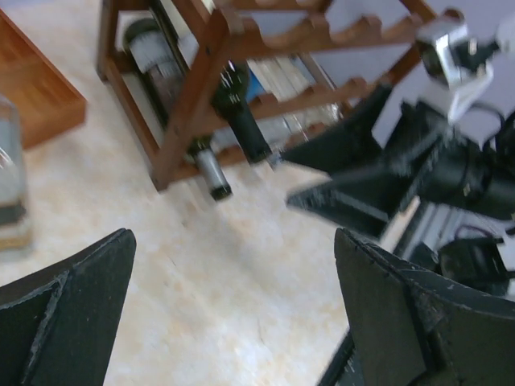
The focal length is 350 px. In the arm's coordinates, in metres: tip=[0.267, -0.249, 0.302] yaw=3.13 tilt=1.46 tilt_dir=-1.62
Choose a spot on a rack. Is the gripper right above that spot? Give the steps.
Rack: at (231, 39)
Where the gripper would land: (145, 349)
Gap right in the picture: about 0.008 m
Gap up in the picture: about 0.190 m
Picture right, in the arm's axes = (cos(yaw), sin(yaw)) = (cos(3.13), sin(3.13)) = (-1.000, 0.012)
Picture up, in the arm's axes = (-sin(yaw), cos(yaw)) = (-0.012, -1.000)
Move = gap right * picture right + gap up * picture up = 0.008 * (-1.000, 0.012) + 0.190 * (-0.012, -1.000) = (-0.010, -0.190) m
Target = tip + move = (0.267, -0.249) + (-0.010, -0.190) = (0.257, -0.439) m
Distance to move = sqrt((-0.010)^2 + (-0.190)^2) = 0.190 m
Lined up (within 0.02 m)? 0.190 >= 0.02, so no
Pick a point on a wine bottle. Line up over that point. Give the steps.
Wine bottle: at (228, 100)
Where the gripper would land: (145, 349)
Gap right in the picture: about 0.038 m
Gap up in the picture: about 0.233 m
Picture right, in the arm's axes = (cos(yaw), sin(yaw)) = (cos(3.13), sin(3.13)) = (-1.000, 0.012)
Picture up, in the arm's axes = (-sin(yaw), cos(yaw)) = (-0.012, -1.000)
Move = gap right * picture right + gap up * picture up = 0.038 * (-1.000, 0.012) + 0.233 * (-0.012, -1.000) = (-0.041, -0.233) m
Target = tip + move = (0.267, -0.249) + (-0.041, -0.233) = (0.226, -0.482) m
Distance to move = sqrt((-0.041)^2 + (-0.233)^2) = 0.237 m
Already lined up (within 0.02 m)? 0.237 >= 0.02, so no
